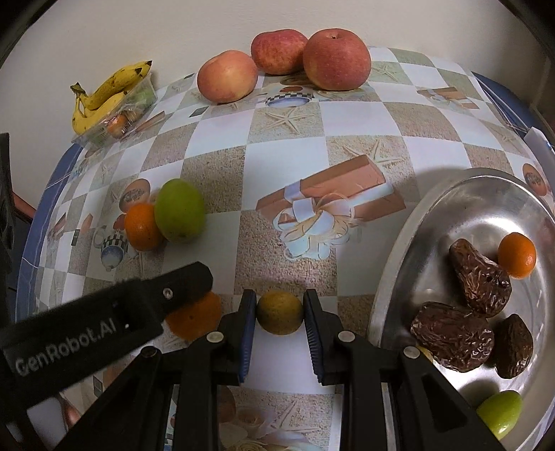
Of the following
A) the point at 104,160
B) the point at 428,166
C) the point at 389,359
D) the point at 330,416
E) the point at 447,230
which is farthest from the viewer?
the point at 104,160

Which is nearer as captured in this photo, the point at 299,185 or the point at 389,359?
the point at 389,359

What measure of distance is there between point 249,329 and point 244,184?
0.363 feet

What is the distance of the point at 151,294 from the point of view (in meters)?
0.081

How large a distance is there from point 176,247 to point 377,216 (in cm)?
15.1

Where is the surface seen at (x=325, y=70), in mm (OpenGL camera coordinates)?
(47, 157, -176)

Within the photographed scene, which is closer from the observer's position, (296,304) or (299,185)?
(296,304)

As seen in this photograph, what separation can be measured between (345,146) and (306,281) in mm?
106

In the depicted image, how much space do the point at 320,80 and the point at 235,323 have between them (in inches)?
9.09

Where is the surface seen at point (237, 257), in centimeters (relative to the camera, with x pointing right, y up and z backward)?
(-2.7, -2.2, -14.6)

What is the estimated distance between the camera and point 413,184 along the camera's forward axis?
5.35 inches

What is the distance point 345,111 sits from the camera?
17.9 centimetres

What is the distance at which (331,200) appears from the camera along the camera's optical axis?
147 millimetres

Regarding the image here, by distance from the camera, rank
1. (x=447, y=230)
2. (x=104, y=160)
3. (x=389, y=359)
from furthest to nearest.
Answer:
(x=104, y=160) → (x=447, y=230) → (x=389, y=359)

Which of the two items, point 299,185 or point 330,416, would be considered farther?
point 299,185

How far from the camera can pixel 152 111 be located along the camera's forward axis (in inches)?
11.64

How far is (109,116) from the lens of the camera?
237mm

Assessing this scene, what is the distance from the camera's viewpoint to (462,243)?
10.3 centimetres

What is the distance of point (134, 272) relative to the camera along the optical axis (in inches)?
6.36

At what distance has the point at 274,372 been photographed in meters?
0.110

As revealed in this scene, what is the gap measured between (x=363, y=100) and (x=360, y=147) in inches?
3.11

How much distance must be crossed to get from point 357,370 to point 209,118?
0.842 feet

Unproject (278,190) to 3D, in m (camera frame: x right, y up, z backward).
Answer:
(0.001, 0.026, -0.159)
